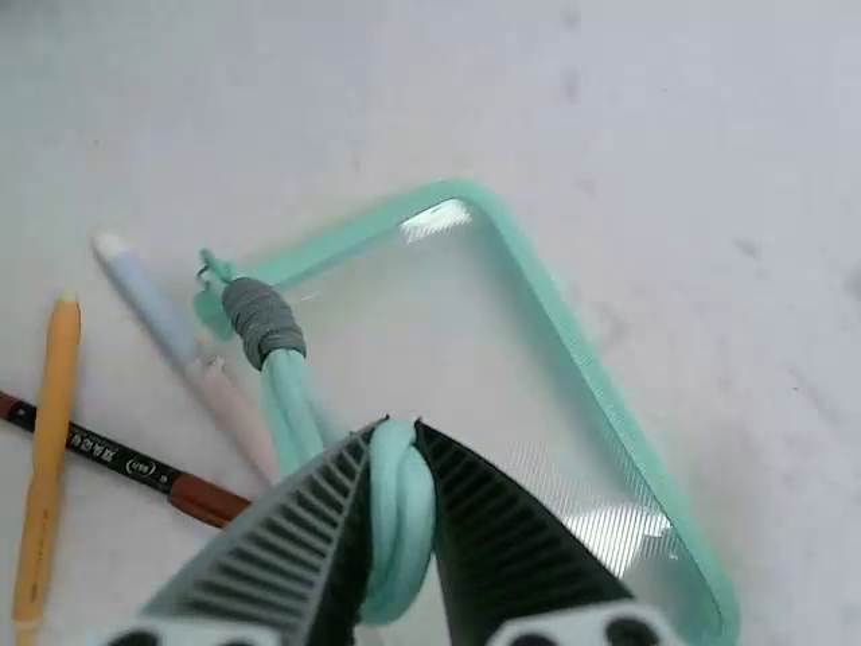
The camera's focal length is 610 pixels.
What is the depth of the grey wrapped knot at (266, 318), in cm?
16.3
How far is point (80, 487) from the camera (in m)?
0.253
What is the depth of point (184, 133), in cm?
26.2
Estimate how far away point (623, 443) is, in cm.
24.6
